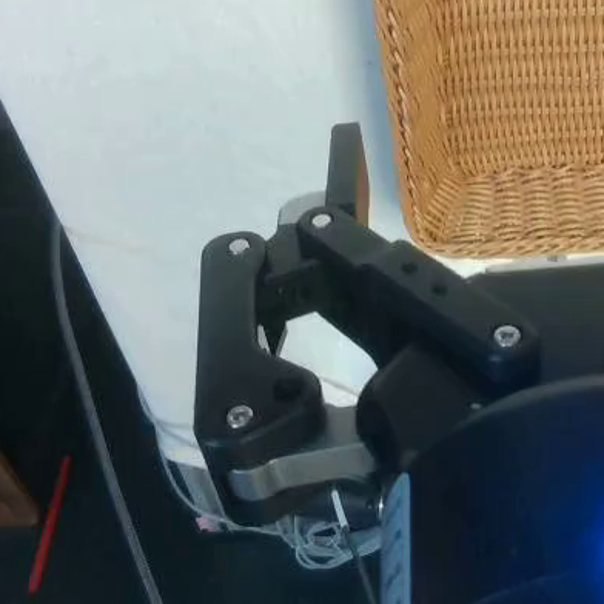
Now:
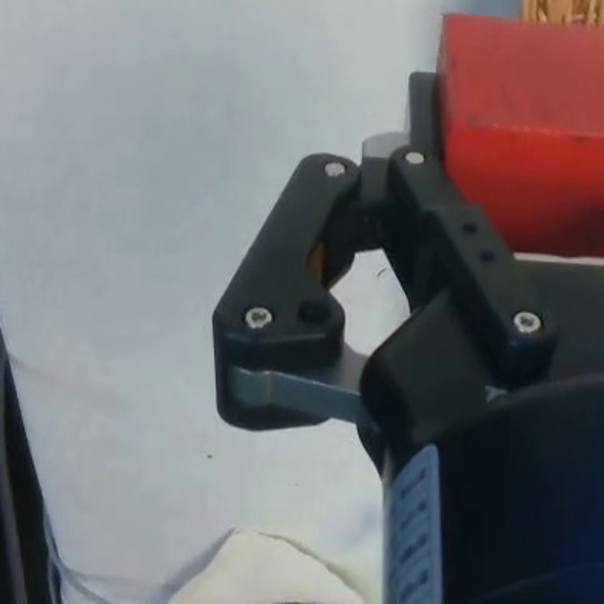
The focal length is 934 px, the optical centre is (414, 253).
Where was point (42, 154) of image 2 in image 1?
[57, 79]
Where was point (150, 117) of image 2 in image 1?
[129, 38]
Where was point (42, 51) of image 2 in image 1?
out of view
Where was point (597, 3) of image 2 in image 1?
out of view
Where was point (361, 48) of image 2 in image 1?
out of view
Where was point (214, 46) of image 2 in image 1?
out of view
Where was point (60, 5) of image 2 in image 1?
out of view
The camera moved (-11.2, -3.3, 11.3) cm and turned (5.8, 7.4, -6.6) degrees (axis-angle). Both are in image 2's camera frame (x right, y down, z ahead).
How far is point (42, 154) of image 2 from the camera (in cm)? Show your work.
Same point in image 1: (57, 79)
Lens distortion: small
Without the rotation = (57, 79) rotated by (-5.8, -7.4, 6.6) degrees = (-63, 119)
Disparity in x = -63 - 42 = -105 px
Pixels from centre = -63 - 414 = -477 px
Depth = (focal length · move right - pixels from centre · move ahead) / disparity = (934 · (-11.2) - (-477) · 11.3) / (-105) = (-10460.8 - (-5390.1)) / (-105) = -5070.7 / (-105) = 48.3 cm
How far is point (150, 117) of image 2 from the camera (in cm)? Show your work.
Same point in image 1: (129, 38)
Lens distortion: small
Without the rotation = (129, 38) rotated by (-5.8, -7.4, 6.6) degrees = (21, 89)
Disparity in x = 21 - 150 = -129 px
Pixels from centre = 21 - 414 = -393 px
Depth = (focal length · move right - pixels from centre · move ahead) / disparity = (934 · (-11.2) - (-393) · 11.3) / (-129) = (-10460.8 - (-4440.9)) / (-129) = -6019.9 / (-129) = 46.7 cm
